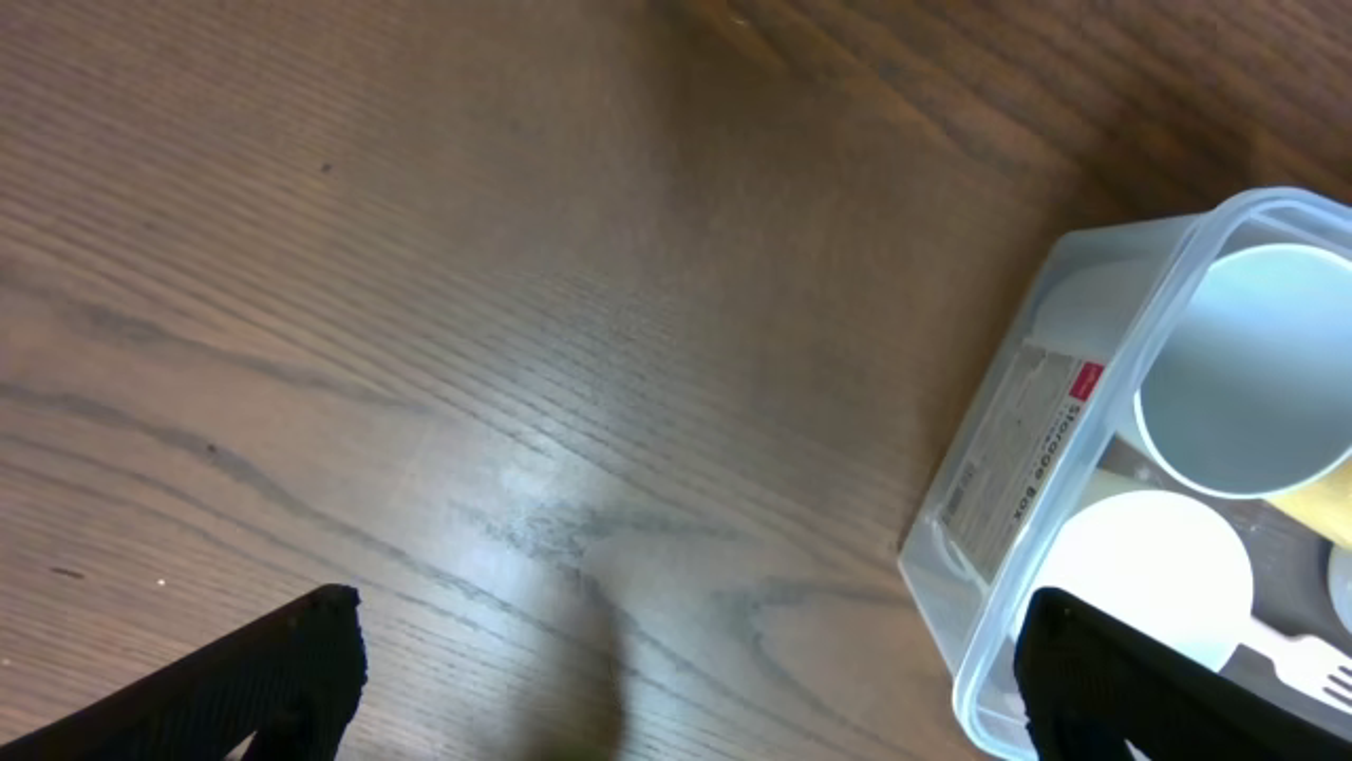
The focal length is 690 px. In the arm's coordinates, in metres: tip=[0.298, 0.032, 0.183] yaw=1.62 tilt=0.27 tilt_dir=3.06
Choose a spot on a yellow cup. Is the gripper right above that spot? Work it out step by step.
Yellow cup: at (1317, 504)
Going straight down, the gripper lands at: (662, 374)
Error right in the picture: about 0.214 m
Error up in the picture: about -0.029 m
Picture right, in the arm's axes = (cos(yaw), sin(yaw)) = (cos(1.62), sin(1.62)) = (-0.049, 0.999)
Picture up, in the arm's axes = (-sin(yaw), cos(yaw)) = (-0.999, -0.049)
Move = error right * picture right + error up * picture up = 0.214 * (-0.049, 0.999) + (-0.029) * (-0.999, -0.049) = (0.018, 0.215) m
New position = tip + move = (0.298, 0.032) + (0.018, 0.215) = (0.316, 0.247) m
Distance to move = sqrt(0.018^2 + 0.215^2) = 0.216 m
Lined up (within 0.02 m)? 0.216 >= 0.02, so no
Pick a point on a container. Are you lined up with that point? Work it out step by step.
Container: at (1120, 277)
Going straight down, the gripper lands at: (662, 374)
Error right in the picture: about 0.146 m
Error up in the picture: about 0.044 m
Picture right, in the arm's axes = (cos(yaw), sin(yaw)) = (cos(1.62), sin(1.62)) = (-0.049, 0.999)
Picture up, in the arm's axes = (-sin(yaw), cos(yaw)) = (-0.999, -0.049)
Move = error right * picture right + error up * picture up = 0.146 * (-0.049, 0.999) + 0.044 * (-0.999, -0.049) = (-0.051, 0.144) m
New position = tip + move = (0.298, 0.032) + (-0.051, 0.144) = (0.247, 0.176) m
Distance to move = sqrt((-0.051)^2 + 0.144^2) = 0.153 m
Lined up (within 0.02 m)? 0.153 >= 0.02, so no
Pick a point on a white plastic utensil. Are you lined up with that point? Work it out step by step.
White plastic utensil: at (1312, 664)
Going straight down, the gripper lands at: (662, 374)
Error right in the picture: about 0.296 m
Error up in the picture: about -0.132 m
Picture right, in the arm's axes = (cos(yaw), sin(yaw)) = (cos(1.62), sin(1.62)) = (-0.049, 0.999)
Picture up, in the arm's axes = (-sin(yaw), cos(yaw)) = (-0.999, -0.049)
Move = error right * picture right + error up * picture up = 0.296 * (-0.049, 0.999) + (-0.132) * (-0.999, -0.049) = (0.117, 0.302) m
New position = tip + move = (0.298, 0.032) + (0.117, 0.302) = (0.415, 0.334) m
Distance to move = sqrt(0.117^2 + 0.302^2) = 0.324 m
Lined up (within 0.02 m)? 0.324 >= 0.02, so no
